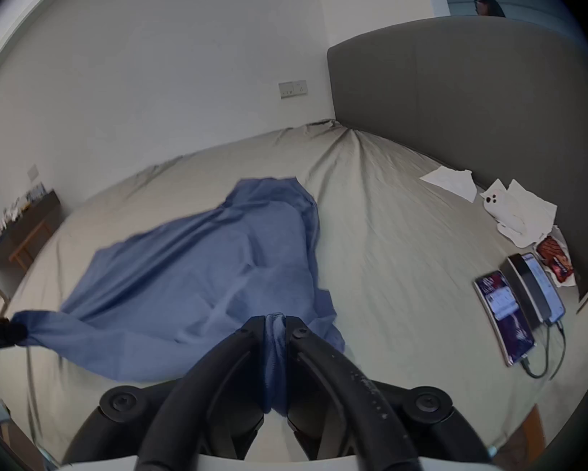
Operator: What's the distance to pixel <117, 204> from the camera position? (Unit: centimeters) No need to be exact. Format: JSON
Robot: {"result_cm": 71}
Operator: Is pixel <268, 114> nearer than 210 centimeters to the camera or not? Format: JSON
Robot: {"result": true}
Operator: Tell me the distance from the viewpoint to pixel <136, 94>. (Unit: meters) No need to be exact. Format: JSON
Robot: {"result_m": 0.78}
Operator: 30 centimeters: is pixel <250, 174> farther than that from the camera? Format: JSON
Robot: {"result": true}
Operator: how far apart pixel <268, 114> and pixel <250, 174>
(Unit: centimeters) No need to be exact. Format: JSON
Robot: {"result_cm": 70}
